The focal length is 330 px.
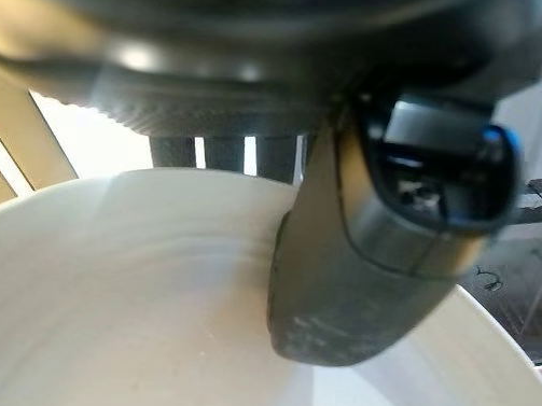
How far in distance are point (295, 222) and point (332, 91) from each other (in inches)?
1.00

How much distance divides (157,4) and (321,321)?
0.207 ft

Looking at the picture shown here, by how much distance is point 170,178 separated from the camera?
8.1 centimetres

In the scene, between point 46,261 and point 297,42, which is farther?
point 46,261

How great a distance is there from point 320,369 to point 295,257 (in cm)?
4.5

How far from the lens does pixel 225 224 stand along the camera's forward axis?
8.6 cm

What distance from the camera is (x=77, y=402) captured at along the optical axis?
0.079m

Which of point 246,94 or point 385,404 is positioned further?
point 385,404

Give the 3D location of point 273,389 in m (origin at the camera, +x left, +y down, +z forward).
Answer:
(0.000, 0.052, 0.088)

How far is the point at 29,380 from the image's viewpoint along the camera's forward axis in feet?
0.251

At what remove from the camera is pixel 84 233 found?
78mm

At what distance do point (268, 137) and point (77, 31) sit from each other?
0.042 metres

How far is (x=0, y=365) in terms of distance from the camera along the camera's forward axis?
73 millimetres

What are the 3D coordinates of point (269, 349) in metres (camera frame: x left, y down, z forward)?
(0.000, 0.041, 0.089)

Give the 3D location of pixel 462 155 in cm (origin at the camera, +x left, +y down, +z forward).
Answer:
(-3.0, -0.7, 5.2)

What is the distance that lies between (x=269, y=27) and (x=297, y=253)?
0.040 meters

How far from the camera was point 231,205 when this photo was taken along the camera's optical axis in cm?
8.4

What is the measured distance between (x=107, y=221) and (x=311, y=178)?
52mm

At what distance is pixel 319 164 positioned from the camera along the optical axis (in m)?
0.057

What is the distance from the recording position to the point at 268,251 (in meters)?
0.088
